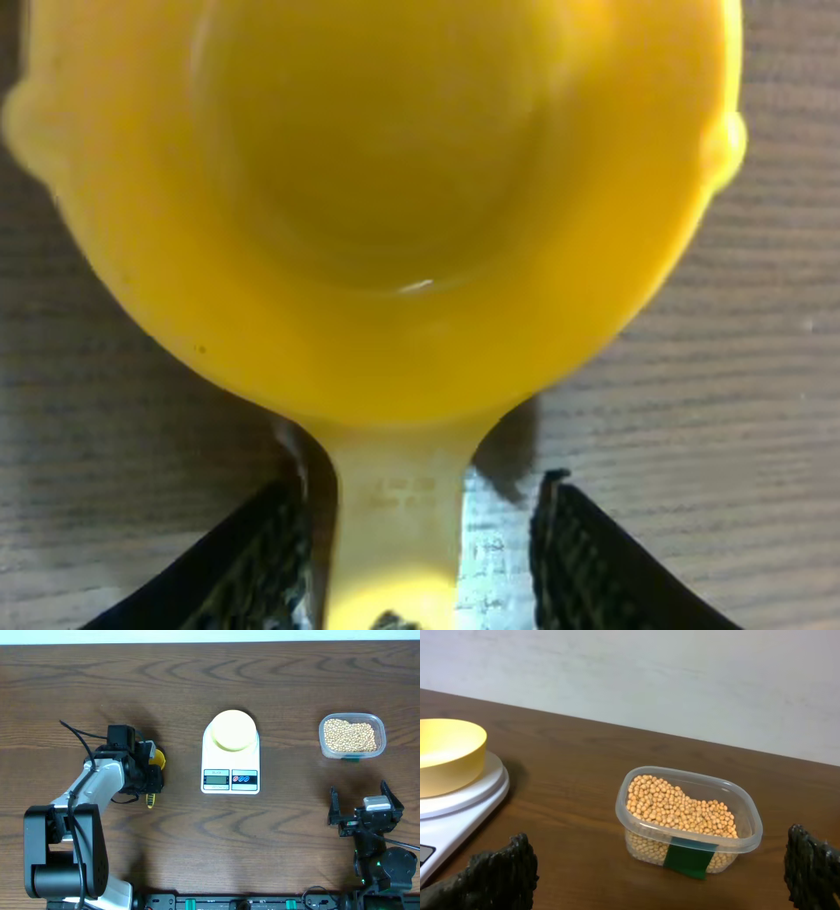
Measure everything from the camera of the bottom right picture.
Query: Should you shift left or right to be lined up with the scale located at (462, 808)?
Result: left
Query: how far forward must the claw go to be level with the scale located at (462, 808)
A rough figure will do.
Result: 16 cm
